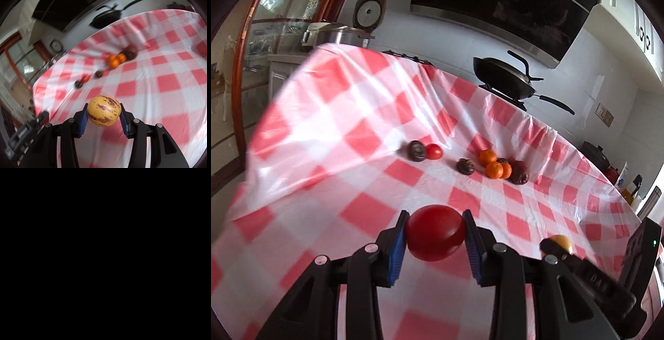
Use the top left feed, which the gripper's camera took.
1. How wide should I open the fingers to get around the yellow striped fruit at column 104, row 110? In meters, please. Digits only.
0.042
